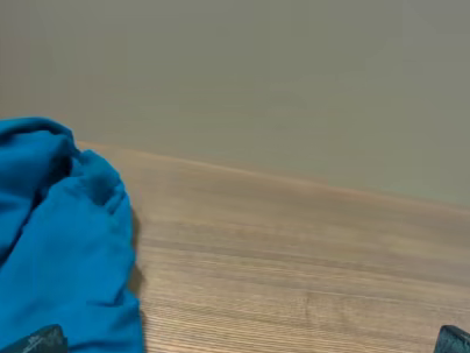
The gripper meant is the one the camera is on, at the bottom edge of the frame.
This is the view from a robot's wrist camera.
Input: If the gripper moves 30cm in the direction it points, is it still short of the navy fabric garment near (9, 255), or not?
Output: nope
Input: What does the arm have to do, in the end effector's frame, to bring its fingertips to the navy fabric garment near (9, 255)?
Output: left by 19.4cm; down by 9.1cm; forward by 18.0cm
